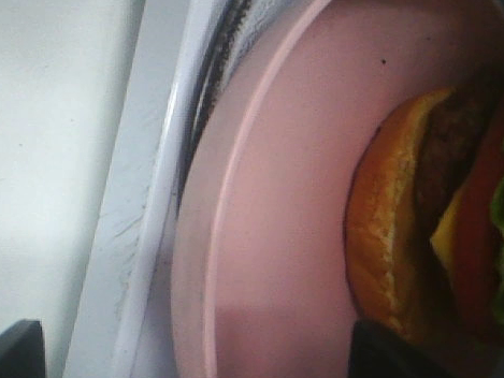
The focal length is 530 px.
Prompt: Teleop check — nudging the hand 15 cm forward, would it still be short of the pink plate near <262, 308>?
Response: No

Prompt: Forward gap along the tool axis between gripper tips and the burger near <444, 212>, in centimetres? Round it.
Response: About 6 cm.

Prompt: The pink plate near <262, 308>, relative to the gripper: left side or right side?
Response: Hmm, right.

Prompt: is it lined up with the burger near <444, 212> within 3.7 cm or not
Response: No

